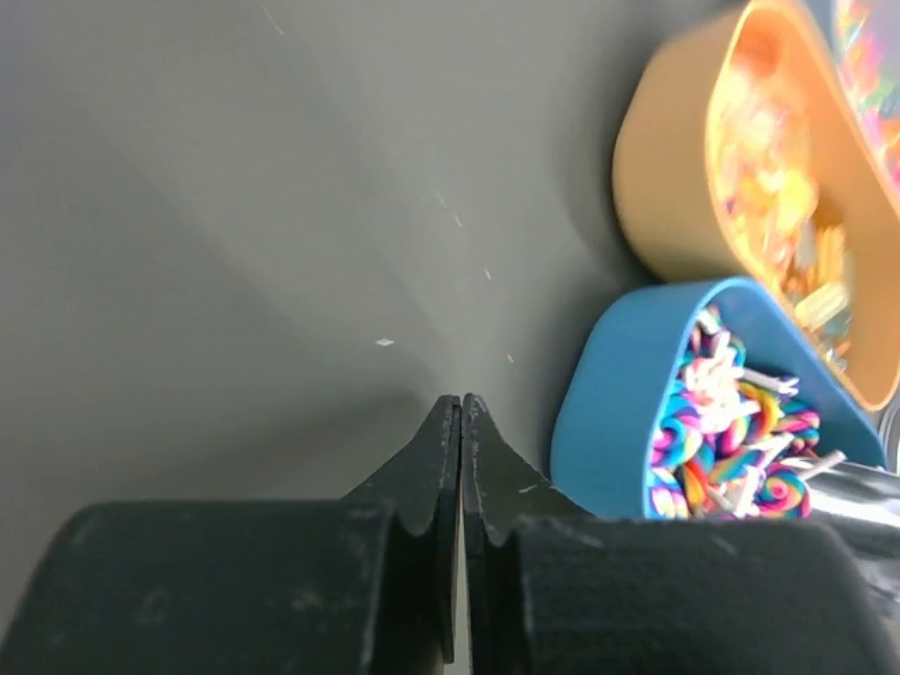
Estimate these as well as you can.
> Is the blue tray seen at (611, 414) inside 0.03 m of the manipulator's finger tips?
No.
